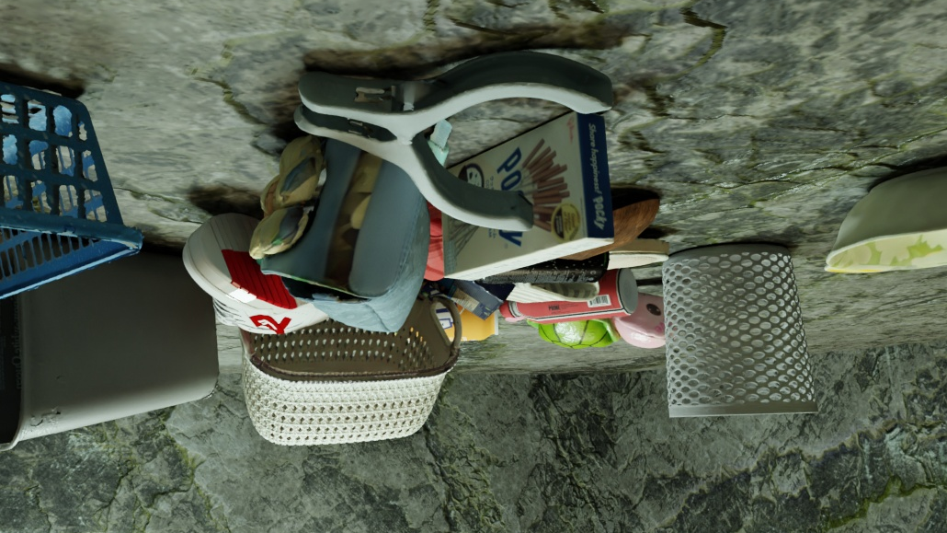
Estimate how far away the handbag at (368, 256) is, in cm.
57.7
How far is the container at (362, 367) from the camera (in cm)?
95.9
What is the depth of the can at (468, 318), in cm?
109.4
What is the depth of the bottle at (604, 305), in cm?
107.0
